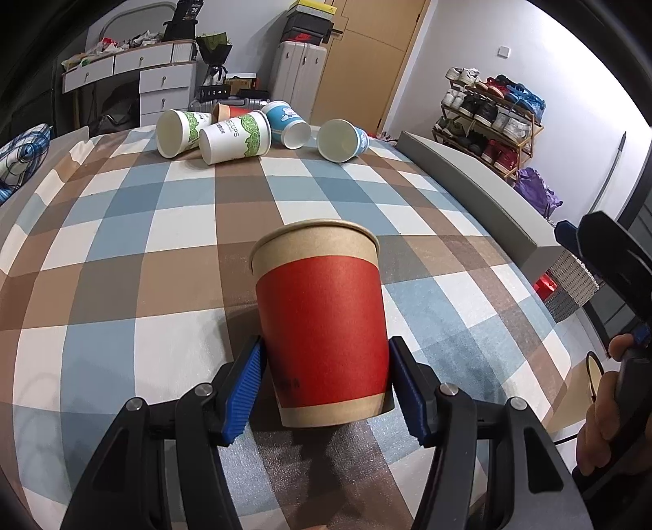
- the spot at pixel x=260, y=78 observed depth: 1427 millimetres
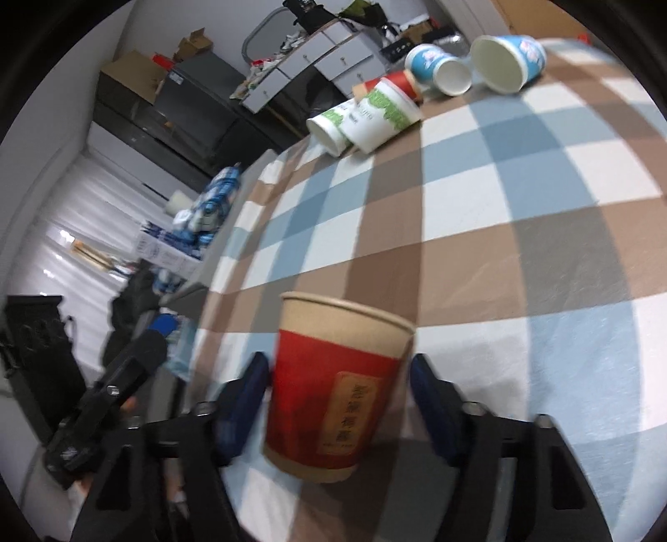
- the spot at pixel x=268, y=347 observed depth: 227 millimetres
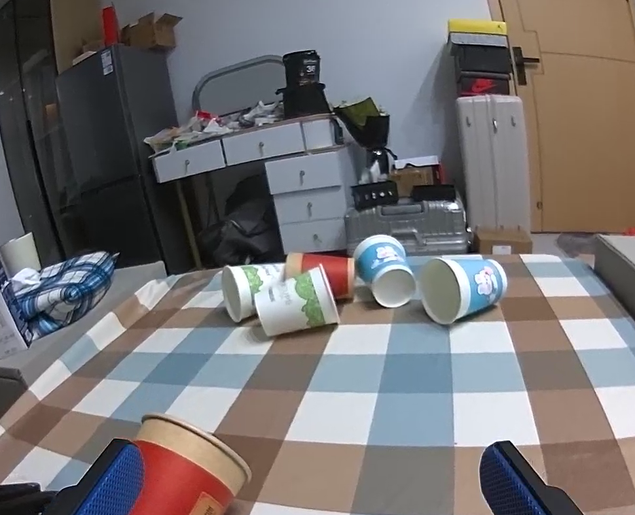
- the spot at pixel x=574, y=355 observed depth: 312 millimetres
